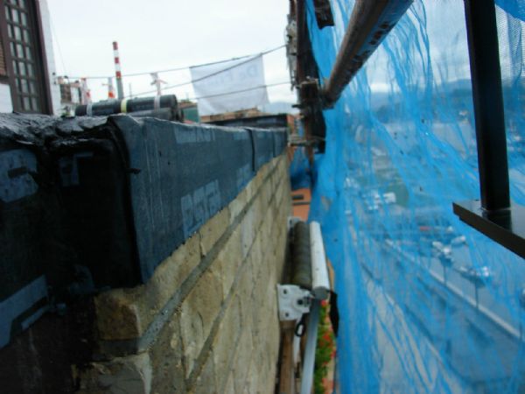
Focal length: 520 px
Tell me how far into the scene the metal bracket bolted to wall near (292, 302) sits, measured from the camera. Answer in m.
~2.35 m
Is the metal bracket bolted to wall near (292, 302)'s width bigger than 0.3 m? (yes/no)
No
